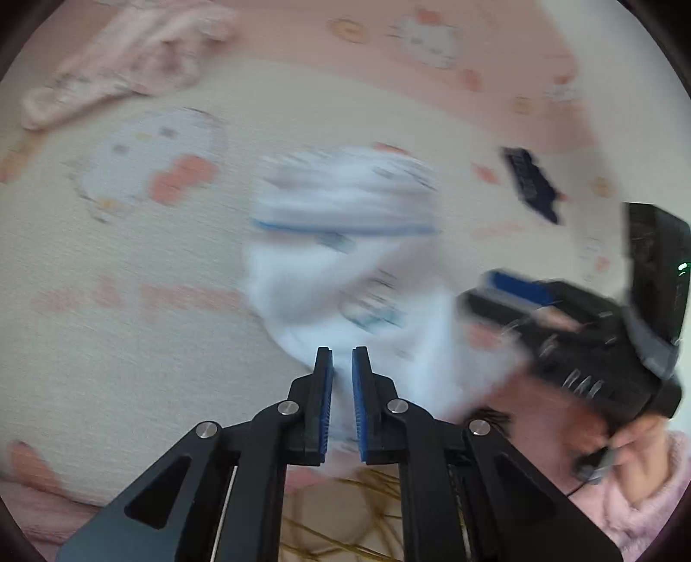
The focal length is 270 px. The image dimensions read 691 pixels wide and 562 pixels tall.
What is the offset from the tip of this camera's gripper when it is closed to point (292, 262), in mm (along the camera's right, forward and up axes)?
(-26, 1, 49)

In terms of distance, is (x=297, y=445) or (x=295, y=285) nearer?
(x=297, y=445)

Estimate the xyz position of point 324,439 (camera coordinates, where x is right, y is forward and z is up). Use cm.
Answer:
(-0.6, 6.6, -4.2)

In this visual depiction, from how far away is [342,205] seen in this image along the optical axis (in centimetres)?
13.2

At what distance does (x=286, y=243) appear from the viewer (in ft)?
0.435

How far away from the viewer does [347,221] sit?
0.132m

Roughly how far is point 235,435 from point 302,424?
0.021 metres

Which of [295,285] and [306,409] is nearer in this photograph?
[306,409]

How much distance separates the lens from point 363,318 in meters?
0.132

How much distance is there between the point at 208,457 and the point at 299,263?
0.326 feet

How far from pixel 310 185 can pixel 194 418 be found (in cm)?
14.7

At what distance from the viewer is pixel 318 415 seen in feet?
0.230

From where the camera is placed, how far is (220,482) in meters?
0.050

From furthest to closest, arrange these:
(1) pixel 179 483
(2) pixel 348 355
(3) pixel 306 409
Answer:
(2) pixel 348 355 > (3) pixel 306 409 > (1) pixel 179 483

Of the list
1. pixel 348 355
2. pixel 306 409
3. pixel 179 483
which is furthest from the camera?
pixel 348 355

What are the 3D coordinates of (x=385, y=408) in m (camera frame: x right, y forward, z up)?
(0.013, 0.073, -0.036)

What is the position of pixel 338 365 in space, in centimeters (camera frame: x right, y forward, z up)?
(-0.3, 12.3, -3.5)

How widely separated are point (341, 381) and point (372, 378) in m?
0.035

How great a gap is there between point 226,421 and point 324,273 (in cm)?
10.1

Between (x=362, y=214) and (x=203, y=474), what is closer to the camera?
(x=203, y=474)

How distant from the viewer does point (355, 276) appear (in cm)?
13.3

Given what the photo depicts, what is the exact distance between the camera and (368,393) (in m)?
0.081

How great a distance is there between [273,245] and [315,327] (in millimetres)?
48

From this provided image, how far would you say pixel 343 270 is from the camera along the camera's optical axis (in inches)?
5.20

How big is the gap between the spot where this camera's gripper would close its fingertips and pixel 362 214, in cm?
7.5

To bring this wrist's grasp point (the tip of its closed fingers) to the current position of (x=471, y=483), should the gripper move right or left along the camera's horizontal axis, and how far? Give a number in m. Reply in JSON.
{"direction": "right", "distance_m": 0.033}
